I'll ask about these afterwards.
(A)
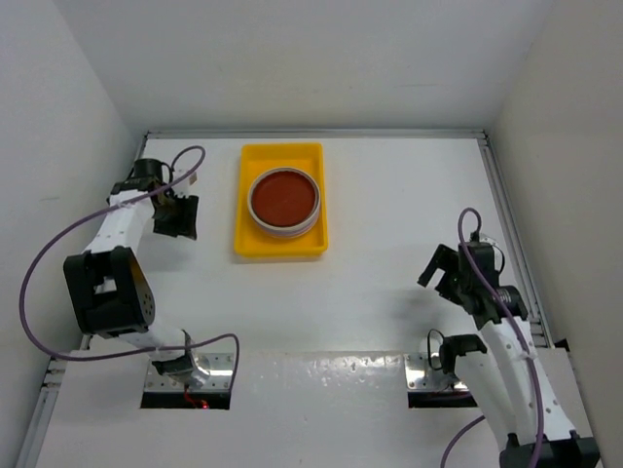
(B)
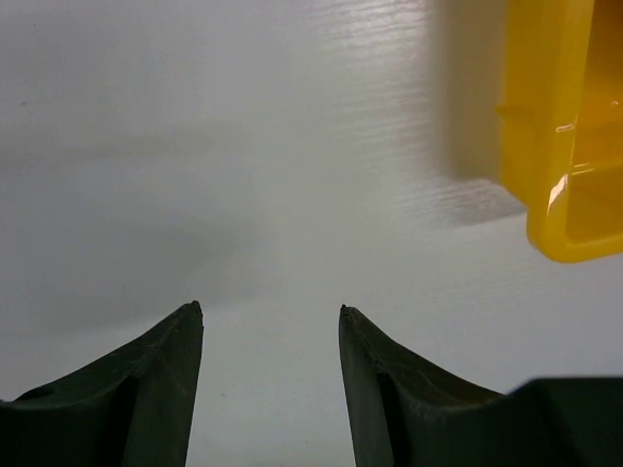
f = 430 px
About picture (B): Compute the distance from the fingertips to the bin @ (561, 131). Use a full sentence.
The bin @ (561, 131) lies roughly 13.1 cm from the fingertips.

